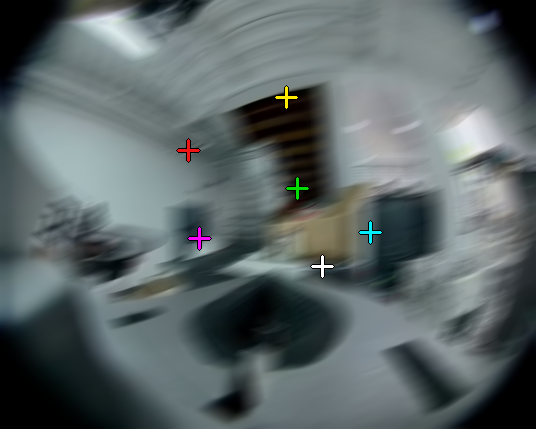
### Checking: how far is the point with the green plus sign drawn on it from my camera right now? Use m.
2.64m.

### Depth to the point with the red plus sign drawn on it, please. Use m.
2.21m.

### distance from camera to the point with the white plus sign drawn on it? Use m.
0.60m.

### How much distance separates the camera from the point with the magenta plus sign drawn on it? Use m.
2.31m.

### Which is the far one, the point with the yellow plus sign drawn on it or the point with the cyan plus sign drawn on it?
The point with the yellow plus sign drawn on it.

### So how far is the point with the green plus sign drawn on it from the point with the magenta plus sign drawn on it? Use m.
2.26m.

